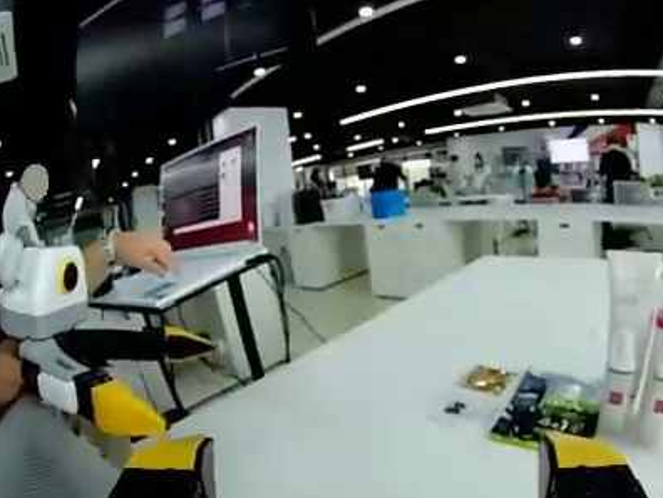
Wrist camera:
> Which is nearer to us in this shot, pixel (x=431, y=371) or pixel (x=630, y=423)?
Pixel (x=630, y=423)
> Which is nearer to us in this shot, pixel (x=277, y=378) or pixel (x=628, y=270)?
Pixel (x=628, y=270)
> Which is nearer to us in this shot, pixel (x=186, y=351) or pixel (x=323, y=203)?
Pixel (x=186, y=351)
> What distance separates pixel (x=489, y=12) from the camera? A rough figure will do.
Around 266cm
